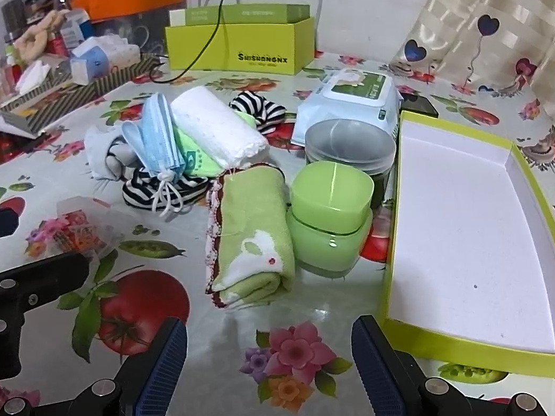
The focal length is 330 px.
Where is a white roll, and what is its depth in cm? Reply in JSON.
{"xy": [228, 139], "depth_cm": 25.6}
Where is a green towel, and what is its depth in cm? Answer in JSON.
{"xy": [248, 247], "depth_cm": 18.5}
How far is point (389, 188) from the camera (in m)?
0.271
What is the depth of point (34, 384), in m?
0.157
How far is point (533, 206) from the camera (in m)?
0.240
